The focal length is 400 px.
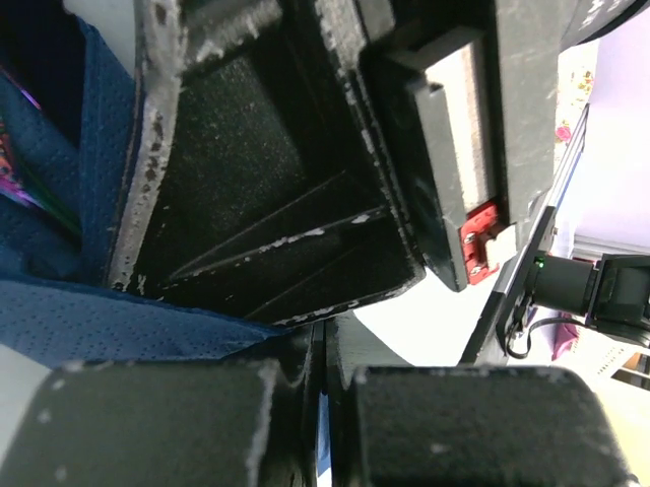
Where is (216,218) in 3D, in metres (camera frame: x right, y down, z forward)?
(-0.022, -0.006, 0.079)

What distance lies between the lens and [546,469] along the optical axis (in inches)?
1.15

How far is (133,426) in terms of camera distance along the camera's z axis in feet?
0.102

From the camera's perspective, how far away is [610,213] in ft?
2.324

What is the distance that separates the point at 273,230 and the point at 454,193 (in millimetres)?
37

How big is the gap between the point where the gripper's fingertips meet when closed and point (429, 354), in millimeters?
171

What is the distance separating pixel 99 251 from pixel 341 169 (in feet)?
0.195

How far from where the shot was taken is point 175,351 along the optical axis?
96mm

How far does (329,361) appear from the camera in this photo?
0.078m

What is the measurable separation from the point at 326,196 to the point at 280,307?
0.032m

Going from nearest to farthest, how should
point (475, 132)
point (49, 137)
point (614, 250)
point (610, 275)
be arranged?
point (475, 132)
point (49, 137)
point (610, 275)
point (614, 250)

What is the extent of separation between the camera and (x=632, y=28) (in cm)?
49.8

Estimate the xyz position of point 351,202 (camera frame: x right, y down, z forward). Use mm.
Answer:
(5, -9, 80)

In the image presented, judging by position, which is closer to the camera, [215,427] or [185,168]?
[215,427]

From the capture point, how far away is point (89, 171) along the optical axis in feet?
0.278

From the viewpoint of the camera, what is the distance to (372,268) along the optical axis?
0.301 feet

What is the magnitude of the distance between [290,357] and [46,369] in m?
0.062

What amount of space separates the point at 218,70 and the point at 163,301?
5.1cm

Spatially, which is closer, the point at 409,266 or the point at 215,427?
the point at 215,427

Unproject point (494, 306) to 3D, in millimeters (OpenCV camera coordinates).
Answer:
(169, 62, 404)

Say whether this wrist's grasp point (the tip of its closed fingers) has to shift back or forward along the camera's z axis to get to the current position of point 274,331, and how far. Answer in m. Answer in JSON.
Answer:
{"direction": "back", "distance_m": 0.053}

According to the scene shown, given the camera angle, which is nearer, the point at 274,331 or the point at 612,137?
the point at 274,331

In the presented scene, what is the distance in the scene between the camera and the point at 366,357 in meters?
0.081

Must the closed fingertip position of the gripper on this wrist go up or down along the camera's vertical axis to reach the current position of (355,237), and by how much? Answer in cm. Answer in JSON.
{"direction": "up", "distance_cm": 2.0}

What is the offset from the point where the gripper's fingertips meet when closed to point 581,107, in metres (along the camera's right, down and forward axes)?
(0.317, -0.192, 0.340)

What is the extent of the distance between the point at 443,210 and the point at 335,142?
2.4 cm

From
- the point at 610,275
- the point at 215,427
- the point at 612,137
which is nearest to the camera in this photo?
the point at 215,427
